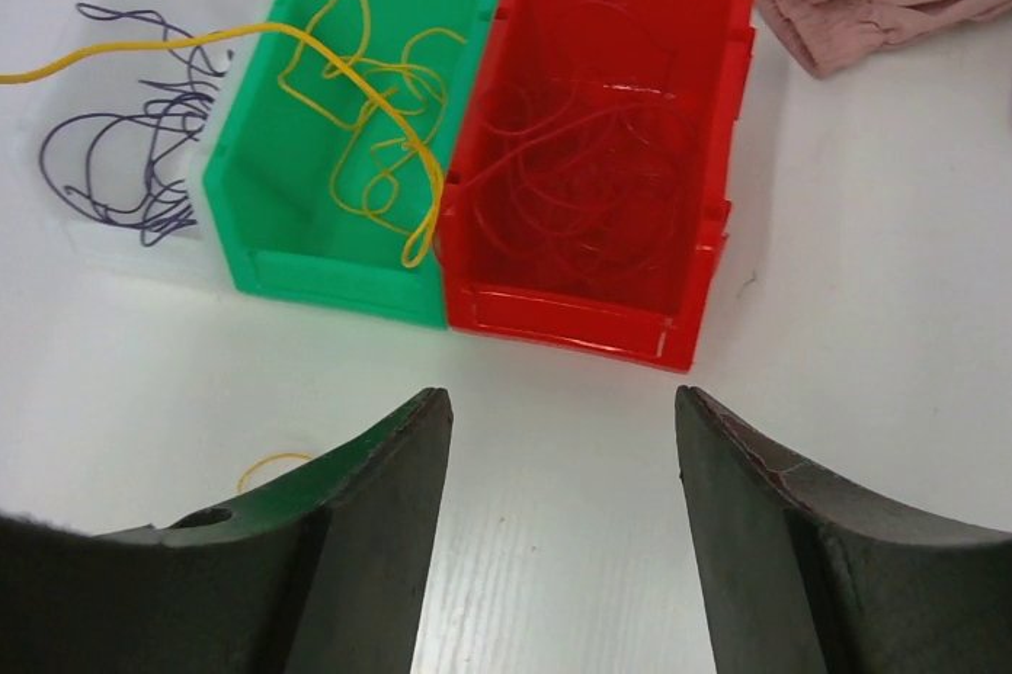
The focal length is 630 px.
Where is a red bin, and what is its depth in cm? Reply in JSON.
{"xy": [588, 208], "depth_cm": 34.3}
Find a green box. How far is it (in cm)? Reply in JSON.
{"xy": [292, 143], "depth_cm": 33.8}
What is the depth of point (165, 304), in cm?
37.2
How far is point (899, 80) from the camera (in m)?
0.344
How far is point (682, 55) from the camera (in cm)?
32.6
